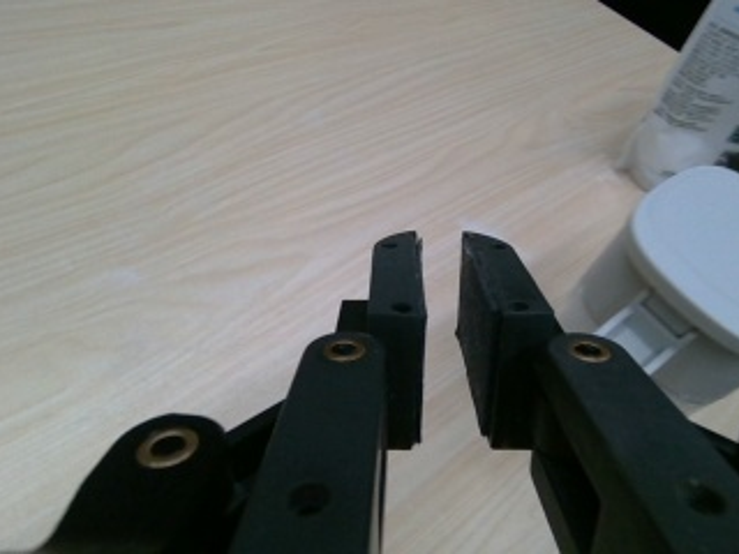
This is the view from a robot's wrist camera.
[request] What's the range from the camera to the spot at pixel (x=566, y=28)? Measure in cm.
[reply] 51.0 cm
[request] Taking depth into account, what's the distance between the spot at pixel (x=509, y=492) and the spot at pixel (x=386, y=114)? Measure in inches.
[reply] 10.7 in
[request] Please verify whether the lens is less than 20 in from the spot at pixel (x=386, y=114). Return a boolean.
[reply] True
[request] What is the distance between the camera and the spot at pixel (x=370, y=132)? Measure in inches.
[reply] 14.1 in
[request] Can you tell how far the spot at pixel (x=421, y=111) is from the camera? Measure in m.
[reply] 0.382 m
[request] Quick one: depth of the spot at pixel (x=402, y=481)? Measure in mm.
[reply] 220 mm
